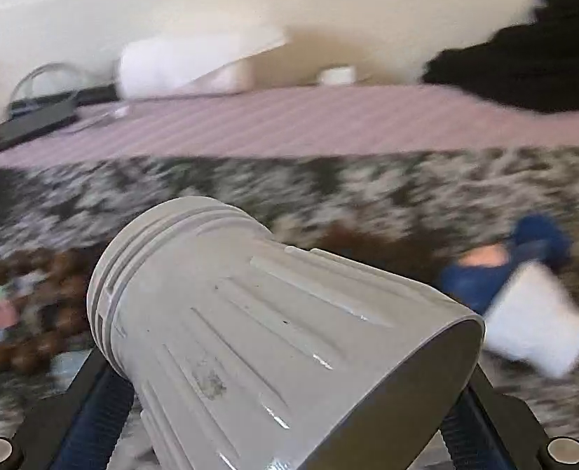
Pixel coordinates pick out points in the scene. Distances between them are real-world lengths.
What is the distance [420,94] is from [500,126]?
0.108 meters

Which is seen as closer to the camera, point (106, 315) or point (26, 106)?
point (106, 315)

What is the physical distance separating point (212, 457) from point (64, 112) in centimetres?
58.5

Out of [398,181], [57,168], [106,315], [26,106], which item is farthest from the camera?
[26,106]

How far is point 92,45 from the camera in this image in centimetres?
62.4

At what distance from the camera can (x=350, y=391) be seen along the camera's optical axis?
62 millimetres

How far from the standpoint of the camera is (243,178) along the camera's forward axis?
426 millimetres

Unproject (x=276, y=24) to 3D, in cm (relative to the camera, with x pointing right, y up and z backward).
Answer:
(-1.6, 27.4, -59.4)

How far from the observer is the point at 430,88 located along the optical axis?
55.0cm

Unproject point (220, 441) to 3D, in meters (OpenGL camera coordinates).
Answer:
(-0.010, -0.030, -0.066)

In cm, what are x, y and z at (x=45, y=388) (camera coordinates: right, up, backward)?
(-15.4, -10.0, -27.3)

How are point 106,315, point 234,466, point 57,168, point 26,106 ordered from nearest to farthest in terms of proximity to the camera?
point 234,466
point 106,315
point 57,168
point 26,106

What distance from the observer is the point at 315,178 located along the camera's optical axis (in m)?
0.422

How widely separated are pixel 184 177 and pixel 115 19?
329mm

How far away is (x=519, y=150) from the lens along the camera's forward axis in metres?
0.436

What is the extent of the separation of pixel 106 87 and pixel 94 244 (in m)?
0.323

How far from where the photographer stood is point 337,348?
2.69 inches

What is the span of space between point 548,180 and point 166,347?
0.418 meters

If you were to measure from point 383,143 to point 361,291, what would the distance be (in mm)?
404

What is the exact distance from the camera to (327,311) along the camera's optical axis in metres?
0.075

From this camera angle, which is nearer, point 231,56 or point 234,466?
point 234,466

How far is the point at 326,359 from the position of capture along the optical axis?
0.221ft

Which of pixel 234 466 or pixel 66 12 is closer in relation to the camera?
pixel 234 466
